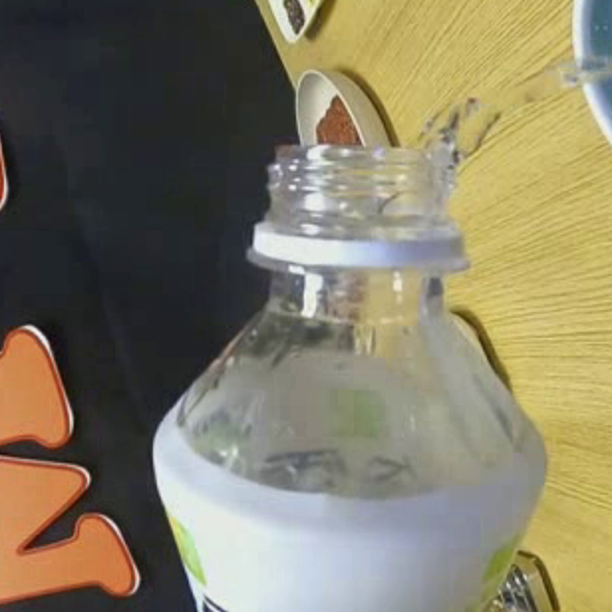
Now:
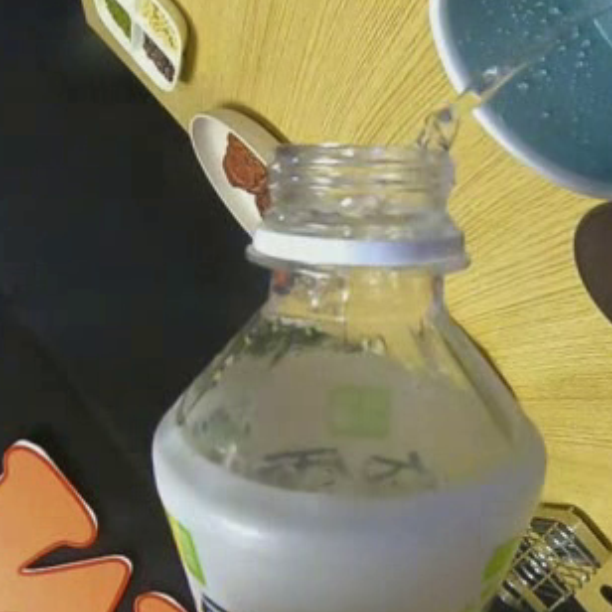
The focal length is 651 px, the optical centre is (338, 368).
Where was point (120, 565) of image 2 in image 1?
[78, 476]
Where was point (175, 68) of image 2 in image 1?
[305, 22]
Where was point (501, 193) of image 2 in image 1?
[581, 217]
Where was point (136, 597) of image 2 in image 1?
[82, 513]
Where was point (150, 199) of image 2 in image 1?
[240, 139]
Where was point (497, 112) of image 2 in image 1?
[611, 103]
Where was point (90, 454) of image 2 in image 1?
[90, 359]
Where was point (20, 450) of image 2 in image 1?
[25, 333]
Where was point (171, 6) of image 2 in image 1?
out of view
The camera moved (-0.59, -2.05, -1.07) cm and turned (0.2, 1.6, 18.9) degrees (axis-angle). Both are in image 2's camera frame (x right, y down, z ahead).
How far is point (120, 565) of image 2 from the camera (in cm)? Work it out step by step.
In image 1: (78, 476)
Lens distortion: too large to triangulate
Depth by eye ≈ 69.4 cm
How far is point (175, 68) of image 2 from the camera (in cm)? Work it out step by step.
In image 1: (305, 22)
Lens distortion: too large to triangulate
Depth by eye ≈ 57.8 cm
